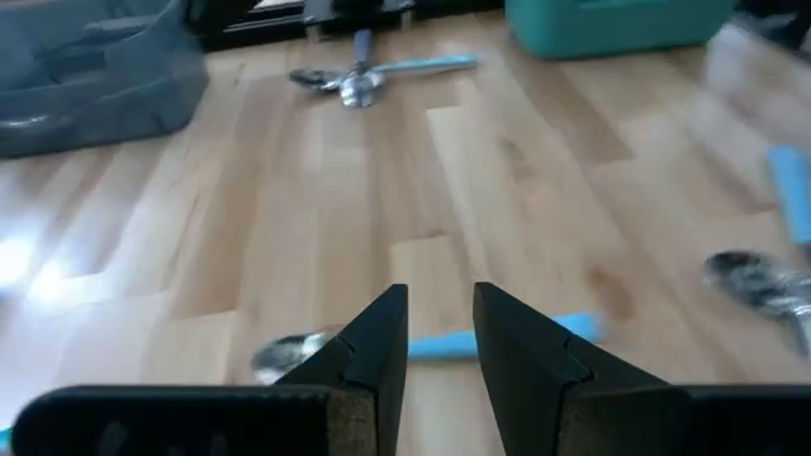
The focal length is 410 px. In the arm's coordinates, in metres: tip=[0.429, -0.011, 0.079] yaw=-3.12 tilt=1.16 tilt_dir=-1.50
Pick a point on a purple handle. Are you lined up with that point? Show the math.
Purple handle: pixel (364, 33)
Spot straight below the gripper: (457, 431)
Error right in the image ~ -0.067 m
Error up in the image ~ 0.416 m
Image right, in the arm's axes = (cos(yaw), sin(yaw)) = (cos(-3.12), sin(-3.12)) = (-1.000, -0.022)
Image up, in the arm's axes = (-sin(yaw), cos(yaw)) = (0.022, -1.000)
Move = error right * image right + error up * image up = -0.067 * (-1.000, -0.022) + 0.416 * (0.022, -1.000) = (0.076, -0.415) m
New position = tip + move = (0.429, -0.011) + (0.076, -0.415) = (0.505, -0.426) m
Distance to move = sqrt(0.076**2 + (-0.415)**2) = 0.422 m
Lined up (within 0.02 m)? 0.422 >= 0.02, so no
